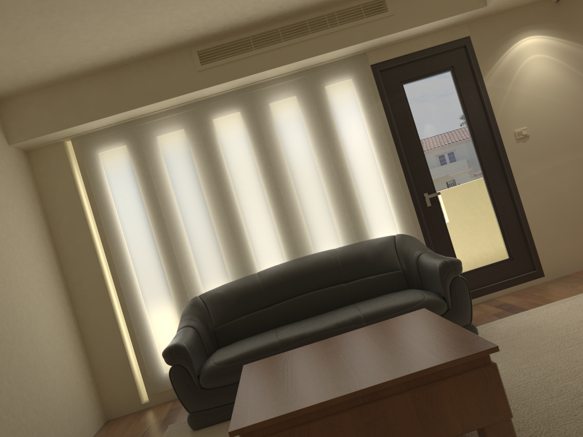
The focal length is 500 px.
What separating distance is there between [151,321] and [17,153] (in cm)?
191

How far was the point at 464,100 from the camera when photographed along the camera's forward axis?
4.86 m

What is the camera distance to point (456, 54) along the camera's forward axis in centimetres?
487

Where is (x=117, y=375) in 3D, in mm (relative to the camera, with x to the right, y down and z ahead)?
(-1604, 1447, 4656)

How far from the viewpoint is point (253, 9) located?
4115mm

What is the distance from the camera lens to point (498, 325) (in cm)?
395

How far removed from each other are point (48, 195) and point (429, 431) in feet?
13.0

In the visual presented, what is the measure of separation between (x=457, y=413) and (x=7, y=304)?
312cm

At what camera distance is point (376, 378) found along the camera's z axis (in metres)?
2.19

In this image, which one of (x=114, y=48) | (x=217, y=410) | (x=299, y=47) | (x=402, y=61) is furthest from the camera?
(x=402, y=61)

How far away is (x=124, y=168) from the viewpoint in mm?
4689

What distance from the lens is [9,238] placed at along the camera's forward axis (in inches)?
154

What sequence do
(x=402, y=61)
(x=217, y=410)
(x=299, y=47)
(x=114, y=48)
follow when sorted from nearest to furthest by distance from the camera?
(x=217, y=410)
(x=114, y=48)
(x=299, y=47)
(x=402, y=61)

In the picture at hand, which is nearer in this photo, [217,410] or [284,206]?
[217,410]

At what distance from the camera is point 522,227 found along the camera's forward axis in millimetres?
4825

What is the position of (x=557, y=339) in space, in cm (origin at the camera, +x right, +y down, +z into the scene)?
(173, 79, 329)

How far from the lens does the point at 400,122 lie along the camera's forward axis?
4831 millimetres

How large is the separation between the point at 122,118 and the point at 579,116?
4.32m

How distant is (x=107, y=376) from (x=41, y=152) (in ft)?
7.09

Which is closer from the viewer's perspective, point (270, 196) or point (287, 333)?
point (287, 333)

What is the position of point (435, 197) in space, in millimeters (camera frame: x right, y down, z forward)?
(1379, -205, 4842)

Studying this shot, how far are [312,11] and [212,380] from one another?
3.23 m

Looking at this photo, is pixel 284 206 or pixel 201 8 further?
pixel 284 206
